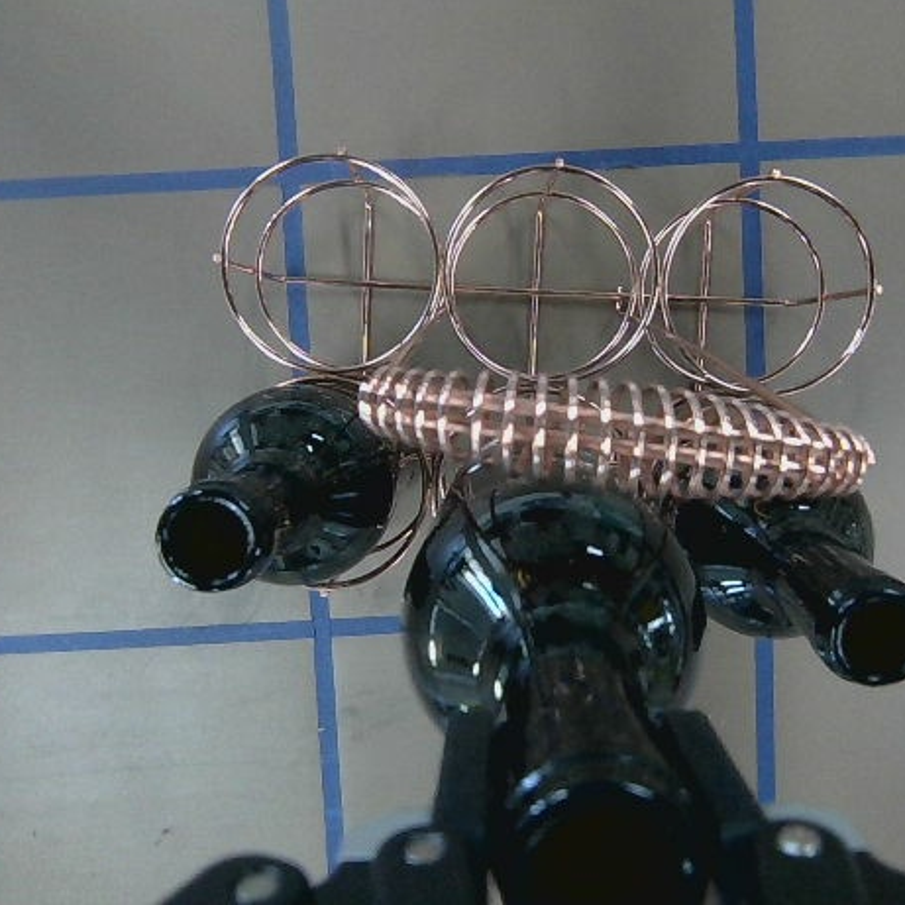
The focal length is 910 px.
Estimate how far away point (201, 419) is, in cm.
47.5
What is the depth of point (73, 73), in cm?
45.8
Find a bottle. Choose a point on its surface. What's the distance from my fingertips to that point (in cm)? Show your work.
Where the fingertips would meet: at (579, 768), depth ≈ 16.0 cm
Bottle: at (285, 503), depth ≈ 25.0 cm
Ahead = object depth - fingertip depth = 25.0 - 16.0 = 9.0 cm
Right of the fingertips ≈ -7.5 cm
Down from the fingertips ≈ -3.9 cm
Distance = √(ahead² + right² + down²) = √(9.0² + (-7.5)² + (-3.9)²) = 12.3 cm
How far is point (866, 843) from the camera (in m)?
0.502
